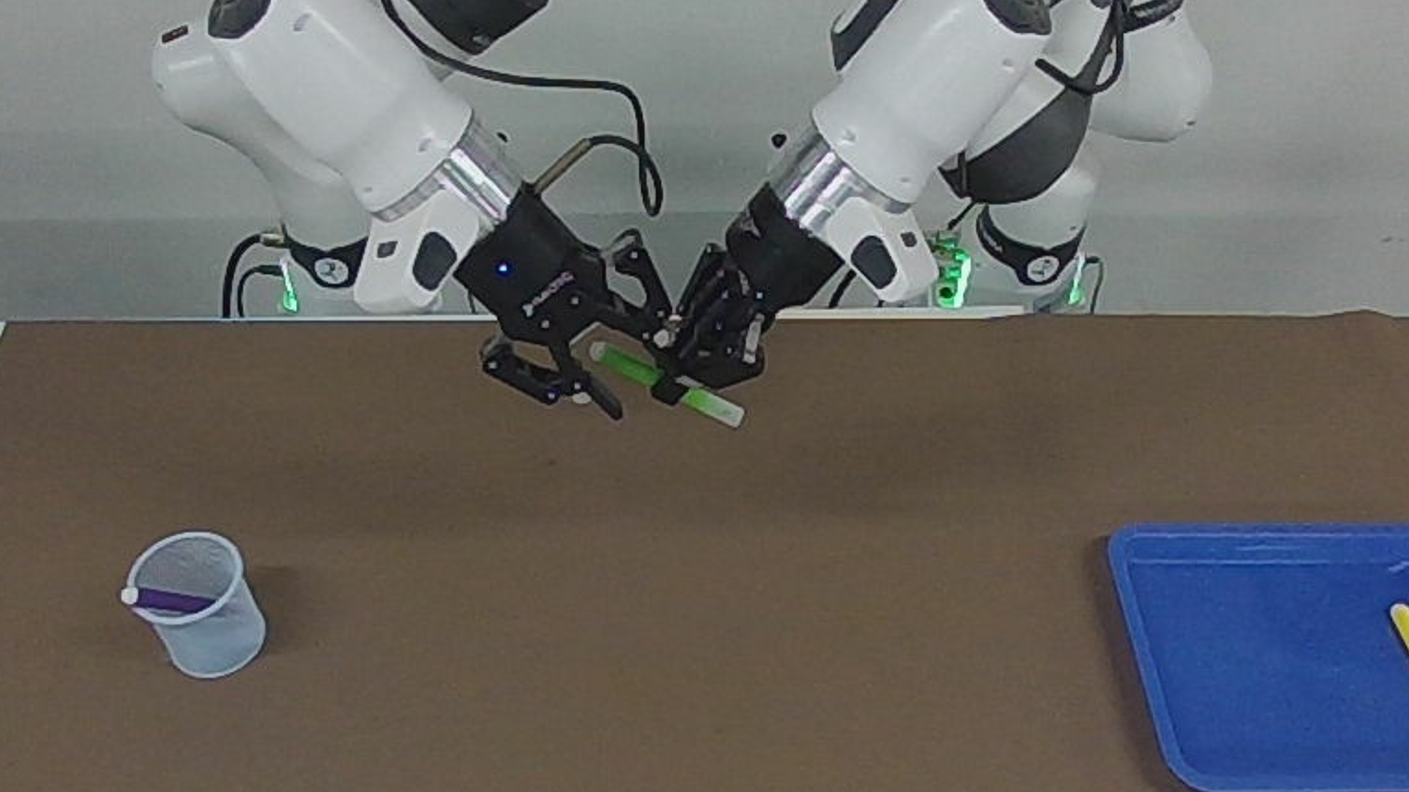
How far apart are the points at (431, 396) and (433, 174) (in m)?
0.546
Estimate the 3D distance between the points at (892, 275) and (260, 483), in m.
0.689
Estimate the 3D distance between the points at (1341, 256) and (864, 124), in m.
1.765
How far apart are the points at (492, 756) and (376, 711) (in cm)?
11.0
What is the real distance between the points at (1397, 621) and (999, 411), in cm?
41.0
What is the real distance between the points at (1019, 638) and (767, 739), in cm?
25.3
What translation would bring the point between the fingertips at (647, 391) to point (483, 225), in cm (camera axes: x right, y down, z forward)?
-9.0, -7.9, -14.6
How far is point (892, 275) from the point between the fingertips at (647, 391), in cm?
20.2
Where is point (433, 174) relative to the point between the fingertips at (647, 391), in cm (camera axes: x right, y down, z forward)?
-11.4, -10.2, -17.0
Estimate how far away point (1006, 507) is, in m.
1.103
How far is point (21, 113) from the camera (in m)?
1.692
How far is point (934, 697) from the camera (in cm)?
98.4
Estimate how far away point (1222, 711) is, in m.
0.970
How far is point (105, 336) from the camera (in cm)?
121.2
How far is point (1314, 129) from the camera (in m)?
1.830
